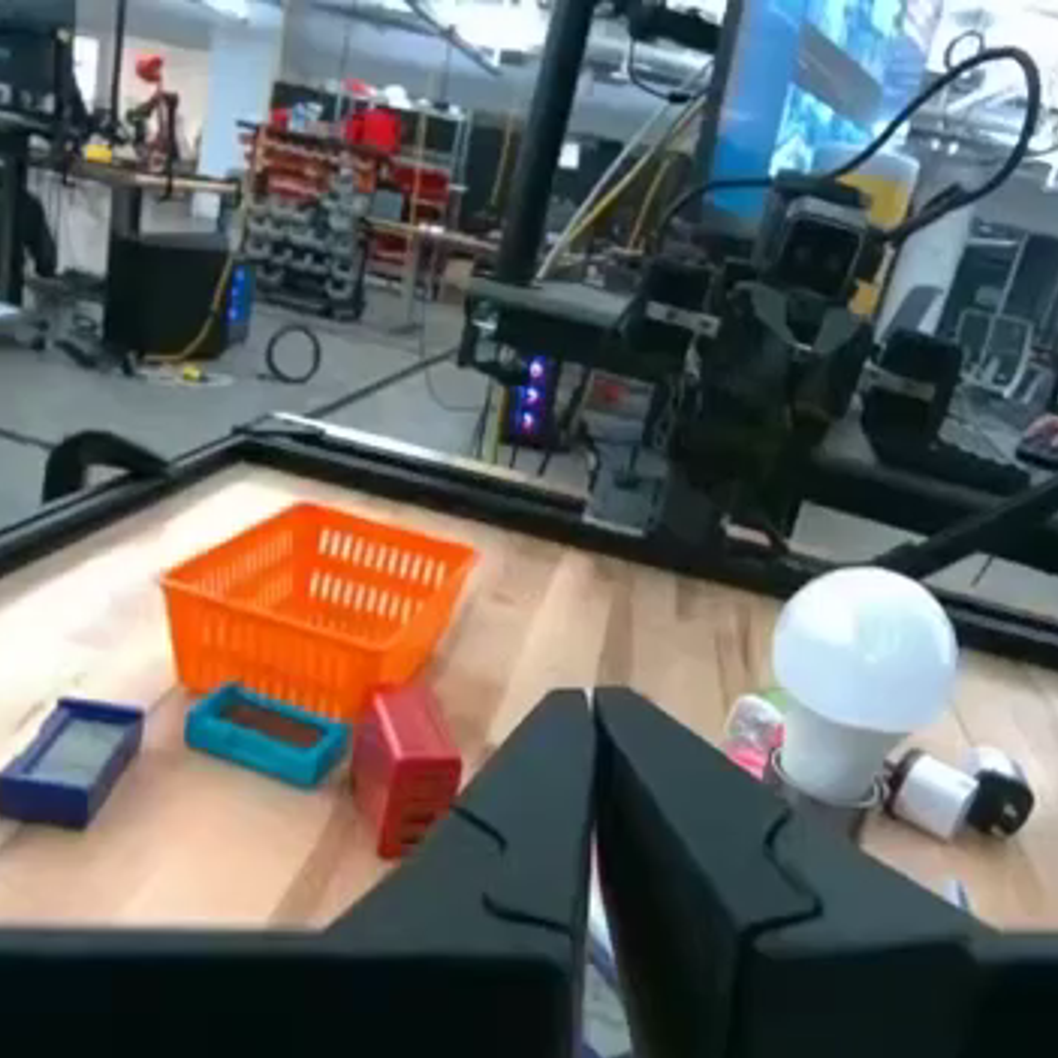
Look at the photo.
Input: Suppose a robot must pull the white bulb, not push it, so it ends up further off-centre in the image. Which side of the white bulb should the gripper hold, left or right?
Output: right
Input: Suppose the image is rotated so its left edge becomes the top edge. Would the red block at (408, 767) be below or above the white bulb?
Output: above
